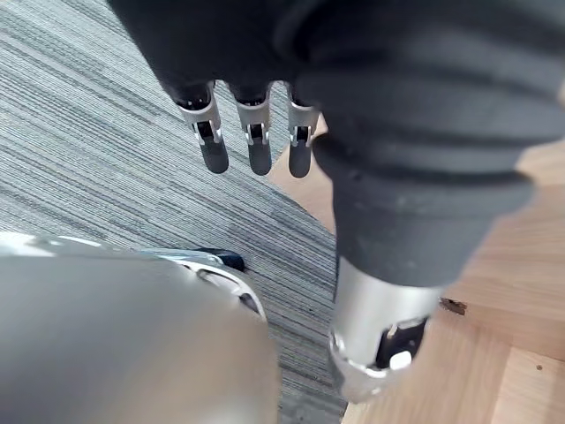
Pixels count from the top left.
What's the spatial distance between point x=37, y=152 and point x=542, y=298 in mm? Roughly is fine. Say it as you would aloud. eight hundred sixty-four millimetres
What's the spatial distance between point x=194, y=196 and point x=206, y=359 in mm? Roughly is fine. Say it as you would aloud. five hundred thirty-five millimetres
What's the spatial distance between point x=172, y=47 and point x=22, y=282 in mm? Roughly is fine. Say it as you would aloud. eighty-six millimetres
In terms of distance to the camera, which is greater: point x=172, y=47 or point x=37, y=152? point x=37, y=152
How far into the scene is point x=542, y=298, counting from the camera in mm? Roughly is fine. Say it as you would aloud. three hundred forty-eight millimetres
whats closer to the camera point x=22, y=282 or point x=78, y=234 point x=22, y=282
